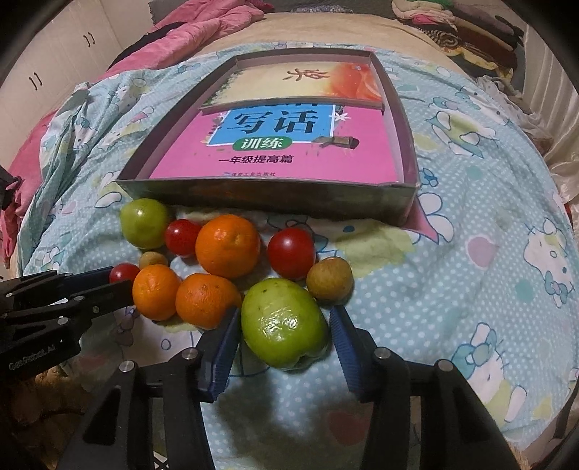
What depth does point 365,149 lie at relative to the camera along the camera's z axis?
15.0cm

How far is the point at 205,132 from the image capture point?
0.19 m

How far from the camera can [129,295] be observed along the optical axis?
12.5 centimetres

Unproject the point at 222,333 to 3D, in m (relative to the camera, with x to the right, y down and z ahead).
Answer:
(-0.028, 0.034, 0.088)

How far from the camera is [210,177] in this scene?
0.385ft

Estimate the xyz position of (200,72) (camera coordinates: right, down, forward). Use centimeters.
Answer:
(-16.1, -33.7, 28.7)

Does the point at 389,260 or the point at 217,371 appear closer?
the point at 217,371

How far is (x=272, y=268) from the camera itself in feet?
0.45

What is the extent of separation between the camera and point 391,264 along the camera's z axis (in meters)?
0.12

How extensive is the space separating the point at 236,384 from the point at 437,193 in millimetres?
180

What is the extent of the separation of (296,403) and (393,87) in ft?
0.85

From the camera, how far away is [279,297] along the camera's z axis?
10.4cm

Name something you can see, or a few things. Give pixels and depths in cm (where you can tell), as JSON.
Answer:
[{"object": "big green fruit", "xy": [284, 321], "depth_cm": 9.6}, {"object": "pink quilt", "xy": [203, 21]}, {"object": "box", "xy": [267, 197], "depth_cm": 12.6}]

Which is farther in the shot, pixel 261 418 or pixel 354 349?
pixel 261 418

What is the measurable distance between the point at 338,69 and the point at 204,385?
336 millimetres

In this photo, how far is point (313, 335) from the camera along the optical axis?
0.10 metres

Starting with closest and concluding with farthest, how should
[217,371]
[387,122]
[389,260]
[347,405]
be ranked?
[217,371]
[347,405]
[389,260]
[387,122]

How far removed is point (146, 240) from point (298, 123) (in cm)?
16.0
